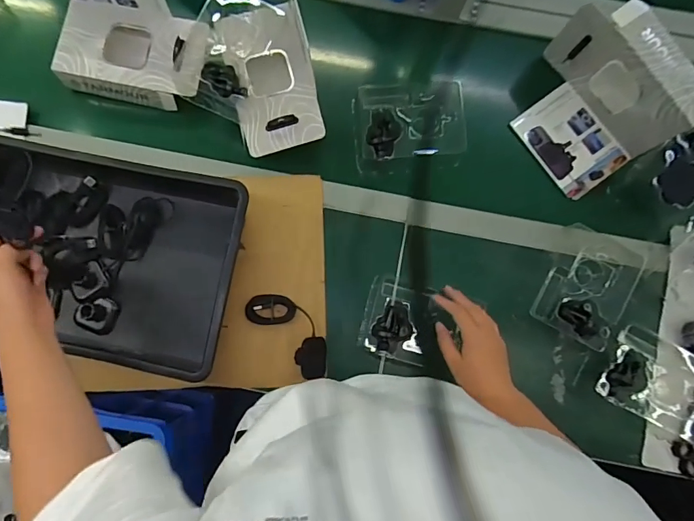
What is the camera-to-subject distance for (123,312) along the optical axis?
0.629 metres

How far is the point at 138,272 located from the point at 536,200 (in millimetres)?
654

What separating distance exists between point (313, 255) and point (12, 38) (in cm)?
66.6

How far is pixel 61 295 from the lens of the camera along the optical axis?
61.8 centimetres

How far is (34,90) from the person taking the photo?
0.793 m

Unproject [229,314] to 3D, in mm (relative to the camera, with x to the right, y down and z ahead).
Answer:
(-182, 83, 642)

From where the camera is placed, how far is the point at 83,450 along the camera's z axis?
1.274 ft

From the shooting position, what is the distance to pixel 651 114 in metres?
0.686

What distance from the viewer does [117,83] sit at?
0.654 meters

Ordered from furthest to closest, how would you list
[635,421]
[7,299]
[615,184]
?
1. [615,184]
2. [635,421]
3. [7,299]

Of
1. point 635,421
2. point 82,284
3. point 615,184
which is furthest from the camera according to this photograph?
point 615,184

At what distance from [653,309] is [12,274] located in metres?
0.849

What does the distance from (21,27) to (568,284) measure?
1.010 meters

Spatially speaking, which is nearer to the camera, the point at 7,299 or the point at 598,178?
the point at 7,299

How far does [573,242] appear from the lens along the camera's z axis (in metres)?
0.681

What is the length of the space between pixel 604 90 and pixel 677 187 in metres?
0.182

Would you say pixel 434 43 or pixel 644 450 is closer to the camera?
pixel 644 450

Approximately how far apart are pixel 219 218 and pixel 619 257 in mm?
596

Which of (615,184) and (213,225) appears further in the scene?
(615,184)

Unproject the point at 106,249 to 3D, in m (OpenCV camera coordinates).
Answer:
(-0.368, -0.017, 0.628)

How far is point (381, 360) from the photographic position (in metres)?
0.653

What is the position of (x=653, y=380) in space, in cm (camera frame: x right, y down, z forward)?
(43.1, 17.4, 65.4)

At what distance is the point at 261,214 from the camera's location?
26.77 inches
